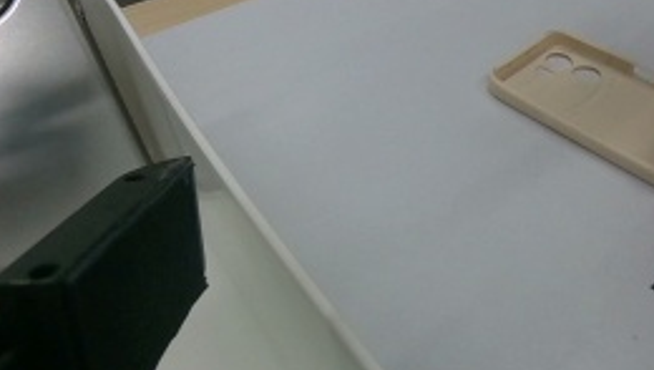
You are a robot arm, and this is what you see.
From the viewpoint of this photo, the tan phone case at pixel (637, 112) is 31 cm away.
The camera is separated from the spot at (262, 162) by 30 cm.
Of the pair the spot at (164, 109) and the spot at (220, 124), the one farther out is the spot at (220, 124).
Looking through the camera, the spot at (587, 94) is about 32 cm away.
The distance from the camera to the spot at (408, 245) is 26 cm.
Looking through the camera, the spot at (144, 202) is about 8 cm away.
